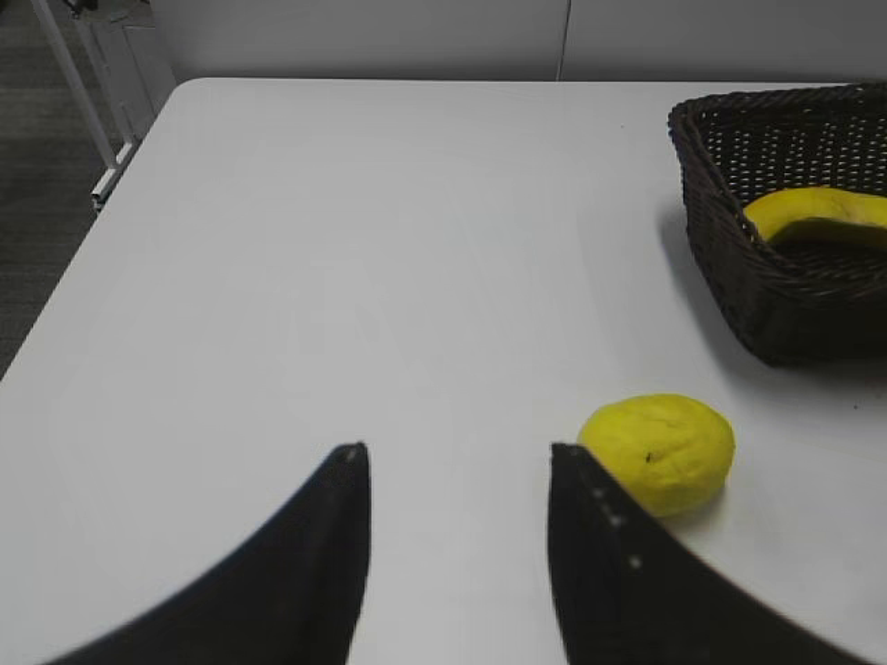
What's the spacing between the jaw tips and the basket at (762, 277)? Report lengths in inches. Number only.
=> 13.0
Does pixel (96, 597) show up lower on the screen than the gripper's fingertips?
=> yes
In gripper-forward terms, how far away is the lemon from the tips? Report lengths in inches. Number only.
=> 8.3
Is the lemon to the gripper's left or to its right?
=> right
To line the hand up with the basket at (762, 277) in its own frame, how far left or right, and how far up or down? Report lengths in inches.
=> 7.0 to the right and 1.8 down
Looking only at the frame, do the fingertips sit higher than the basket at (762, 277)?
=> no
